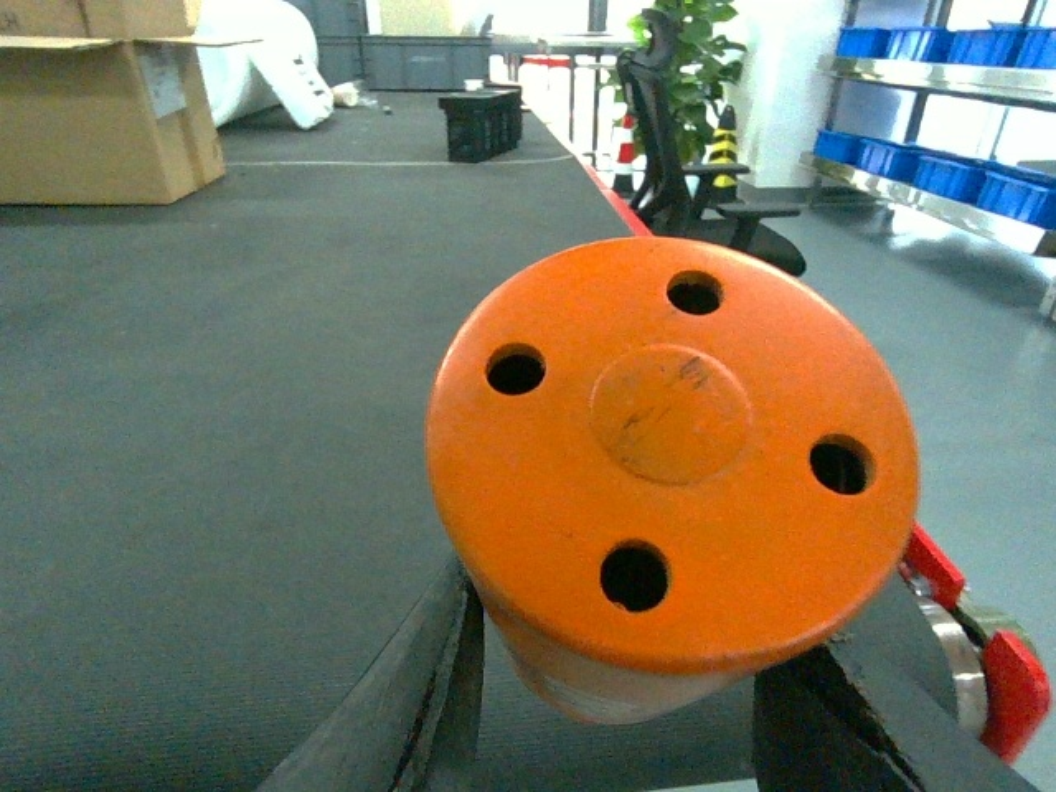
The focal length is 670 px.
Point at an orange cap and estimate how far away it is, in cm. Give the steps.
Position in the image: (674, 456)
Endpoints: (463, 560), (877, 353)
Size in pixels = √((877 − 463)² + (560 − 353)²) = 463 px
Actual size ≈ 4.7 cm
Depth = focal length × actual size / size in pixels = 670 × 4.7 / 463 = 6.8 cm
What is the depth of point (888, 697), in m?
0.072
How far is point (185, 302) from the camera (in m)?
0.765
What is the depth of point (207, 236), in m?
0.976
